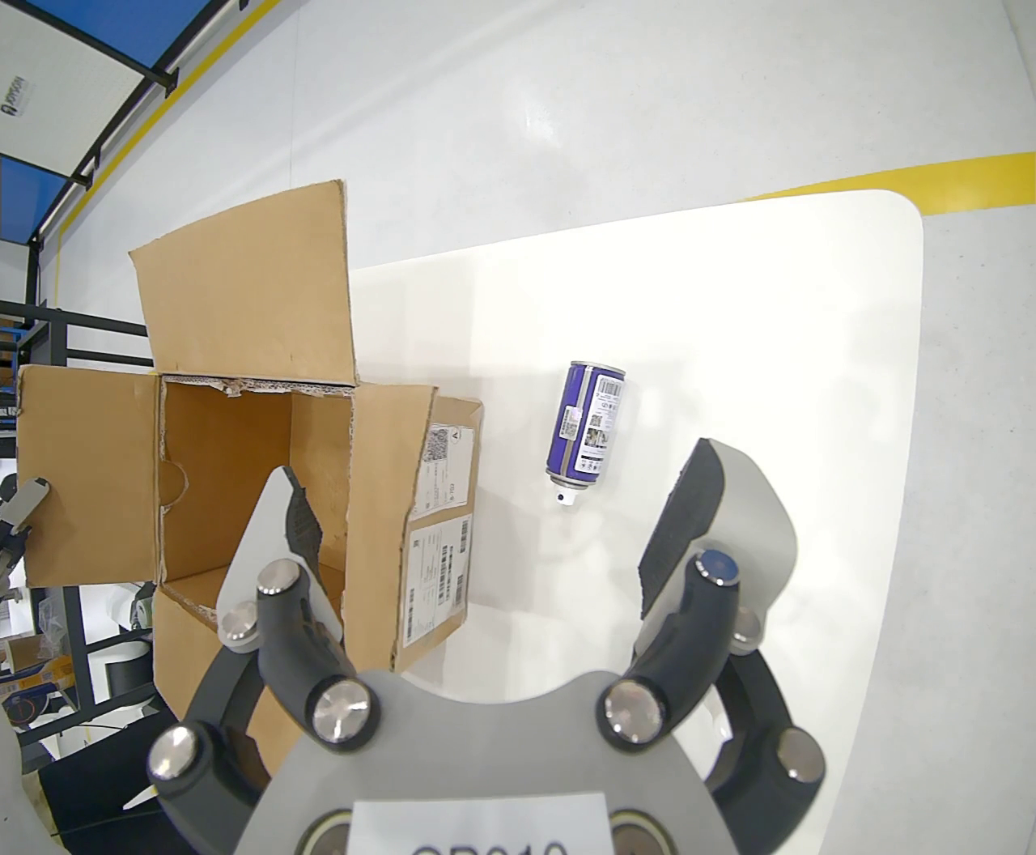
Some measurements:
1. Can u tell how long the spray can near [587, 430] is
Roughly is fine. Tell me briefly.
Around 12 cm, longest side.
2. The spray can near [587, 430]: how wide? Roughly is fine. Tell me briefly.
roughly 5 cm
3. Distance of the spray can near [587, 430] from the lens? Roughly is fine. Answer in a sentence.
I'd estimate 30 cm.
